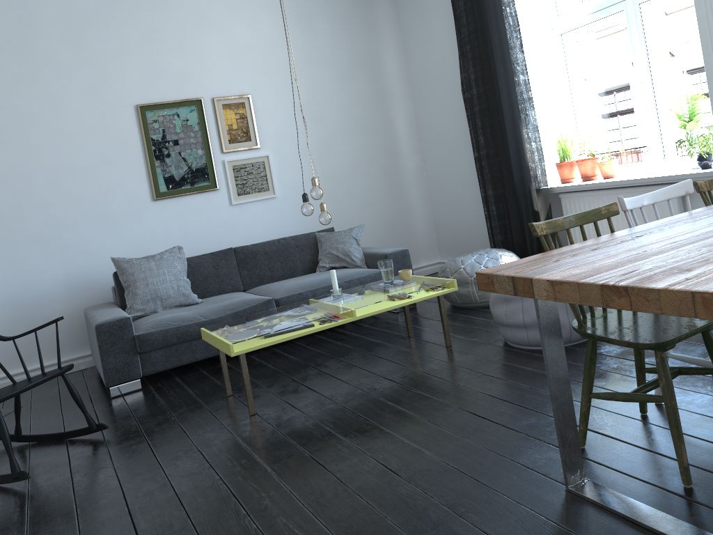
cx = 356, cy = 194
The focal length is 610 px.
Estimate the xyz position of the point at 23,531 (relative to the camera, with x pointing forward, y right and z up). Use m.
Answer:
(2.30, -1.25, -1.26)

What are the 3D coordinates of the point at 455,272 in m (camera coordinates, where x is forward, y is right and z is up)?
(4.59, 0.74, -0.58)

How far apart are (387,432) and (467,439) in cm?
36

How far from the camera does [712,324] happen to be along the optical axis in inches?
76.8

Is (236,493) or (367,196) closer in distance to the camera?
(236,493)

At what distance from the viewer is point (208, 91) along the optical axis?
5419 mm

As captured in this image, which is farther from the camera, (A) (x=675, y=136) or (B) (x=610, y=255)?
(A) (x=675, y=136)

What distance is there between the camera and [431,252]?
21.0 ft

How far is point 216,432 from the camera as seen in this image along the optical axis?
2.96 m

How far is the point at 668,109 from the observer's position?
445cm

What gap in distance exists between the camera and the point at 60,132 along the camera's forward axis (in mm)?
4853

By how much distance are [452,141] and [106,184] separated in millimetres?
3137

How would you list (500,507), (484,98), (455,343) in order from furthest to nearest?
(484,98) → (455,343) → (500,507)

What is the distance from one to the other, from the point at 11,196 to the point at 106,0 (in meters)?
1.76

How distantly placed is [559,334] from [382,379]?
1571mm

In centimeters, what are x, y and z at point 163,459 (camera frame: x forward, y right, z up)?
(275, -87, -119)

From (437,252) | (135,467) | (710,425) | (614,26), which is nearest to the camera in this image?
(710,425)

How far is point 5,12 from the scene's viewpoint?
15.5 ft

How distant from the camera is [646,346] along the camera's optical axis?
6.09 feet

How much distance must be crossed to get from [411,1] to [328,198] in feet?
7.04

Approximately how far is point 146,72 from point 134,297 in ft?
6.41

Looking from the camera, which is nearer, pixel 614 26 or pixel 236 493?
pixel 236 493

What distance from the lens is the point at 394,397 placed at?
302cm
